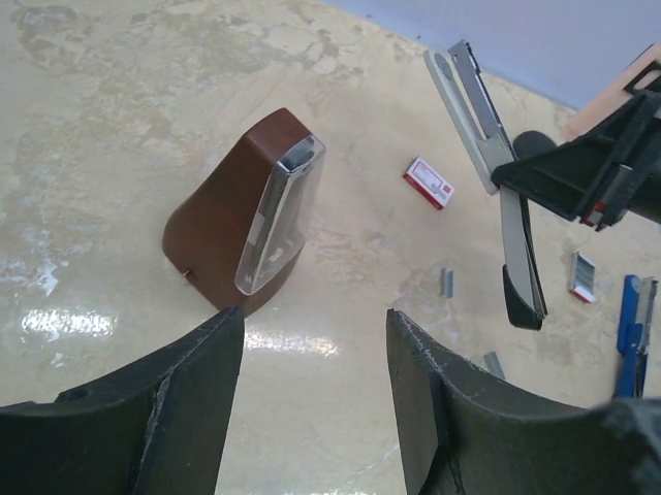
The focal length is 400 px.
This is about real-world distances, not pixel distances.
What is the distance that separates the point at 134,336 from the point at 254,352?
0.10 m

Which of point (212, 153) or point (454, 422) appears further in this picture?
point (212, 153)

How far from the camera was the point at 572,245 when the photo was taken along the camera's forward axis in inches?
25.12

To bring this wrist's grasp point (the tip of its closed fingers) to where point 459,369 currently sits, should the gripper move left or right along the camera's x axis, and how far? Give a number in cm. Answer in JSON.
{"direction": "right", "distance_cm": 3.5}

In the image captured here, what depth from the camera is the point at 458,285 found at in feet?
1.67

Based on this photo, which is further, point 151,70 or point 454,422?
point 151,70

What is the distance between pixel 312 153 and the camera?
0.23 meters

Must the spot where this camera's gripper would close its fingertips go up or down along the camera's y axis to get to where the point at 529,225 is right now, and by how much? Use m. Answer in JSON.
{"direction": "up", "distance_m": 0.047}

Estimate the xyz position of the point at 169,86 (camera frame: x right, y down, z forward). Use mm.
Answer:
(-179, -177, 427)

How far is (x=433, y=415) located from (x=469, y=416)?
2.1 centimetres

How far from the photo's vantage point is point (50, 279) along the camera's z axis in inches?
12.83

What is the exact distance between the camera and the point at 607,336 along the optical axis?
1.978 ft

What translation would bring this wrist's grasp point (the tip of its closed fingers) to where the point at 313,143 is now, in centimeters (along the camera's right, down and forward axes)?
(-0.5, -8.6, 8.3)

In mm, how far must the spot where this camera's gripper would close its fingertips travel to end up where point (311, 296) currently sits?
273

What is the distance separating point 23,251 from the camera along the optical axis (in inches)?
12.78

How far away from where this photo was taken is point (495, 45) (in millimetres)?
680

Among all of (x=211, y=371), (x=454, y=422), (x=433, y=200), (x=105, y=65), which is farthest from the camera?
(x=433, y=200)

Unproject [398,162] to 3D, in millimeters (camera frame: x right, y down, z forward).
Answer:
(81, -117, 533)

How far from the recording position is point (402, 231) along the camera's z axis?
19.62 inches

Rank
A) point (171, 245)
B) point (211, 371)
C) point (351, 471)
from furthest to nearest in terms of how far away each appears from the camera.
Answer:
point (351, 471)
point (171, 245)
point (211, 371)

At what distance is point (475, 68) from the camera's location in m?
0.35

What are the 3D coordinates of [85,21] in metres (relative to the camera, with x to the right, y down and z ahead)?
(-0.260, -0.237, 0.411)

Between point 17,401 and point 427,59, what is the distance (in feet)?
1.44

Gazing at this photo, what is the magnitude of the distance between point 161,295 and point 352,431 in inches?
8.77

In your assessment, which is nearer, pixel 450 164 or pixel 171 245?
pixel 171 245

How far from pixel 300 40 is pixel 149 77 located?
8.18 inches

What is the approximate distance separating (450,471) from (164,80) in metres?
0.47
